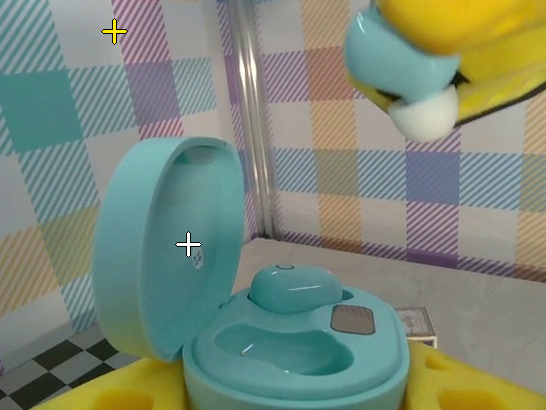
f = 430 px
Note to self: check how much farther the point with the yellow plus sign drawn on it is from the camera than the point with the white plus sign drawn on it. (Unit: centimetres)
That's about 52.0 centimeters.
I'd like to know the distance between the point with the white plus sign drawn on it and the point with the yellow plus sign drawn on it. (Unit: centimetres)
Roughly 60.9 centimeters.
